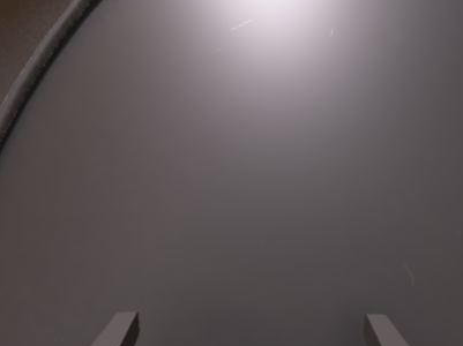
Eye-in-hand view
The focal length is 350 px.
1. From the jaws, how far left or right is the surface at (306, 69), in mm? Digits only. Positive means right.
23
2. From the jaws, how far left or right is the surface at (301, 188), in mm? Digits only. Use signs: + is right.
19
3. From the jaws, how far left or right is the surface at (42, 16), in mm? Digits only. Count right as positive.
-116
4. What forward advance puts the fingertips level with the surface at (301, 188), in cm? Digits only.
3.8
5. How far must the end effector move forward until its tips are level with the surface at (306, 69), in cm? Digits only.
7.0
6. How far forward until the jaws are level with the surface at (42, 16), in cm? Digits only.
12.0
